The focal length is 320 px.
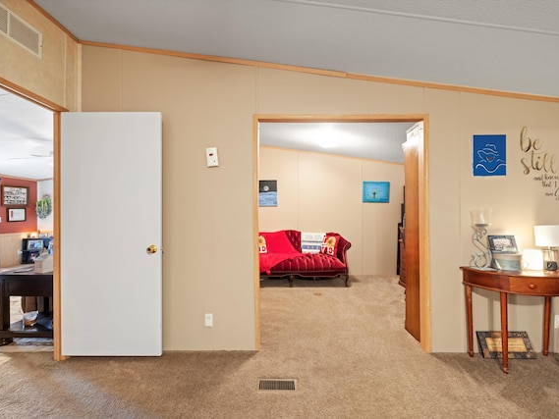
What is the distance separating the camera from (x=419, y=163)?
9.42ft

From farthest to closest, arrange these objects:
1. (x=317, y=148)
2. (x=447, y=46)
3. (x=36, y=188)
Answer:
(x=36, y=188), (x=317, y=148), (x=447, y=46)

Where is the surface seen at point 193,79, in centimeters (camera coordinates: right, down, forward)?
(-75, -112, 279)

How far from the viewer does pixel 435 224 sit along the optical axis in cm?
275

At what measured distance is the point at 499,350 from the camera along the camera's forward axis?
8.67 ft

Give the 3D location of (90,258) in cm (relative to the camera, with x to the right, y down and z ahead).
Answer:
(-152, 40, 260)

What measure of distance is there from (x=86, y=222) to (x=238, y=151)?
1353 mm

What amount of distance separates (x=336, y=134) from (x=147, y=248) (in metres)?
3.26

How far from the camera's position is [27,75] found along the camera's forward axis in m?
2.27

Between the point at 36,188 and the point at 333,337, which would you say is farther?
the point at 36,188

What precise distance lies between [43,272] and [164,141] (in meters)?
1.72

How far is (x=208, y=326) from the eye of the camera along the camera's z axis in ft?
9.05

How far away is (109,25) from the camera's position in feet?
7.92

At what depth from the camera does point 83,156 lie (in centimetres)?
260

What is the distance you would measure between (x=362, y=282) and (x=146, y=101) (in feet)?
14.4

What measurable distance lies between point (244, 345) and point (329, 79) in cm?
241

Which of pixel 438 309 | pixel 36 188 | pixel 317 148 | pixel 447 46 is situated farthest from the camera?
pixel 36 188

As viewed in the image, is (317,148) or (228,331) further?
(317,148)

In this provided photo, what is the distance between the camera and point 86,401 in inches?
80.7

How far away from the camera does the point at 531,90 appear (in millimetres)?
2618

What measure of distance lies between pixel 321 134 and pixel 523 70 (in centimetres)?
282

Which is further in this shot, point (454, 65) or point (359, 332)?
point (359, 332)

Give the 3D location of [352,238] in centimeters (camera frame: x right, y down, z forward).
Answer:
(142, 58, 629)
